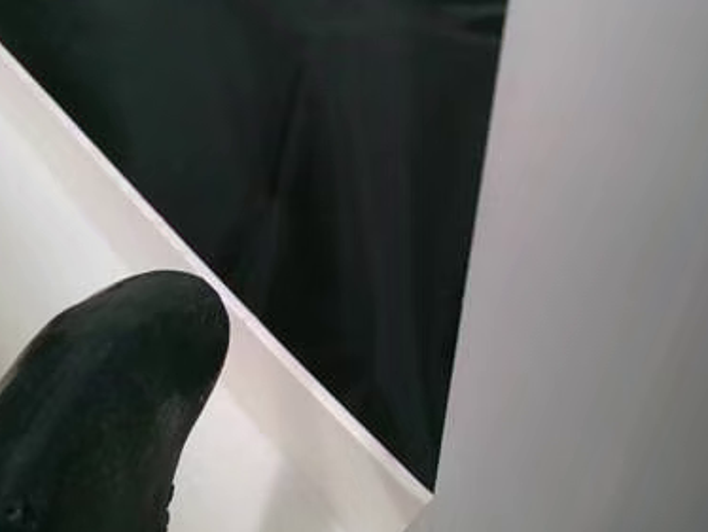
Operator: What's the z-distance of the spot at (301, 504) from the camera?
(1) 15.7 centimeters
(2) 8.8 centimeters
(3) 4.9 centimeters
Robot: 1
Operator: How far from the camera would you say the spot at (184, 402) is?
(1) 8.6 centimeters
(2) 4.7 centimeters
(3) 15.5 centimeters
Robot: 1
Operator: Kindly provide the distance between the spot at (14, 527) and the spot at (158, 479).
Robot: 2.0 centimeters
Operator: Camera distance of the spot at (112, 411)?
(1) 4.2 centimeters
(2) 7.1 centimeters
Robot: 2
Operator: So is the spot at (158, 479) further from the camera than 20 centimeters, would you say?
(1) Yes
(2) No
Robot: 2
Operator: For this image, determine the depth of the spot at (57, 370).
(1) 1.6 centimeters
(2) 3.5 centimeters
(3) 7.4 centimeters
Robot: 3
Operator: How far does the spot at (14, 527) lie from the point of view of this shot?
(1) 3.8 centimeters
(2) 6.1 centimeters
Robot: 2
